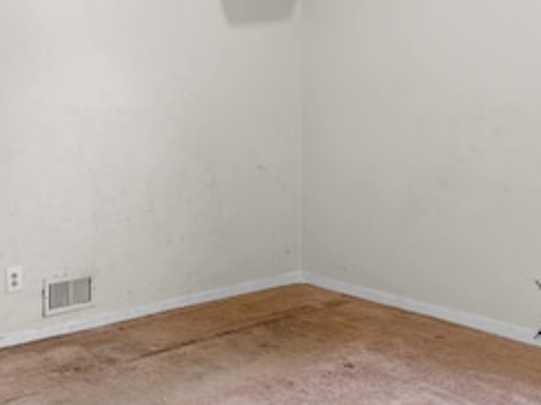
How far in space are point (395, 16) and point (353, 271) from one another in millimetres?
1692

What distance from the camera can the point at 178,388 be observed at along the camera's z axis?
310 centimetres

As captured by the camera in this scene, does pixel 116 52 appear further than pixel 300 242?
No

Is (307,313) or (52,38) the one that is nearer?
(52,38)

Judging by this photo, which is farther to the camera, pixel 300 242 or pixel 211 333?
pixel 300 242

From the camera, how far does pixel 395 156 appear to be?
440 centimetres

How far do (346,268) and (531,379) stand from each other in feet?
5.08

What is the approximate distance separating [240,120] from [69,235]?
144 cm

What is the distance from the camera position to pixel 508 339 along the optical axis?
155 inches

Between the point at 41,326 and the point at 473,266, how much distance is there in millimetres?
2441

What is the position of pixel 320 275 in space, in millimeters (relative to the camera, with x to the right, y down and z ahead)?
(325, 488, 4915)

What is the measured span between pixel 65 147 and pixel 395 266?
7.16ft

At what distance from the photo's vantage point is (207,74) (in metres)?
4.34

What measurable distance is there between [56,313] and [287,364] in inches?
50.5

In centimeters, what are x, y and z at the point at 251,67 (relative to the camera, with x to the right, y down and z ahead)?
(-14, -94, 458)

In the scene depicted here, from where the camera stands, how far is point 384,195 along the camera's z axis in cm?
448

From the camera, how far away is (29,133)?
350 cm

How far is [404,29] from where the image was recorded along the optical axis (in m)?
4.26

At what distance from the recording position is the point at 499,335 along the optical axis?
157 inches

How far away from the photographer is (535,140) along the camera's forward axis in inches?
149

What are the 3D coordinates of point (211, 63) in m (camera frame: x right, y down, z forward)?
(-0.39, -0.92, 4.35)
